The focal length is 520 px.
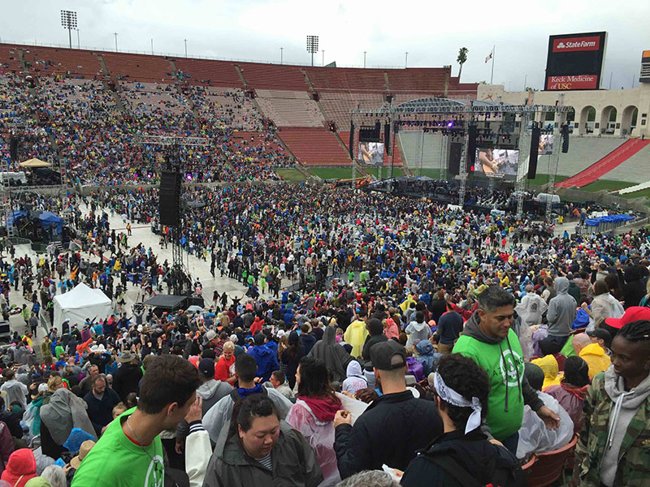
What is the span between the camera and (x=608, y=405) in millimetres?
3084

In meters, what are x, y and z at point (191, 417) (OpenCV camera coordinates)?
(-0.94, 1.23, 3.65)

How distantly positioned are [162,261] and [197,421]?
22.5 metres

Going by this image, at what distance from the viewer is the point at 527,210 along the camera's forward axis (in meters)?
35.6

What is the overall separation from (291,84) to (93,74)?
25.3 m

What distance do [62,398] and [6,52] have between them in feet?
215

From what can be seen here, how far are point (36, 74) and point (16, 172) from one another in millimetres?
27375

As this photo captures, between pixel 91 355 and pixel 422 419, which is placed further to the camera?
pixel 91 355

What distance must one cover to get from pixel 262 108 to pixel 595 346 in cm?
6435

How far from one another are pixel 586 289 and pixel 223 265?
49.6 feet

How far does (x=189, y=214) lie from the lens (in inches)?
1245

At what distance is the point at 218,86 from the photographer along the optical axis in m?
67.4

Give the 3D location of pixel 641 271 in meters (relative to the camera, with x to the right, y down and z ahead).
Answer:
(6.13, 0.54, 10.02)

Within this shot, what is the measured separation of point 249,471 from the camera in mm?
2926

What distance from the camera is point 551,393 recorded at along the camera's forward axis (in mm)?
4555

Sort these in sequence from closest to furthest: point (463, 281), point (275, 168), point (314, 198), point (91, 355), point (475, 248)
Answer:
1. point (91, 355)
2. point (463, 281)
3. point (475, 248)
4. point (314, 198)
5. point (275, 168)

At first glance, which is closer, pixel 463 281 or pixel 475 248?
pixel 463 281

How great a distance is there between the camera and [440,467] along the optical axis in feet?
7.79

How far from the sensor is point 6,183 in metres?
32.6

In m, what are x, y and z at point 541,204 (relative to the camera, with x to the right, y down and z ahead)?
(14.66, -2.67, 35.03)

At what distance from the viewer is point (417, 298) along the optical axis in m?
12.7

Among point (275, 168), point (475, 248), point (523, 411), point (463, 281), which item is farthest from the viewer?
point (275, 168)

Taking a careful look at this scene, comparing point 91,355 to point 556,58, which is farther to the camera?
point 556,58
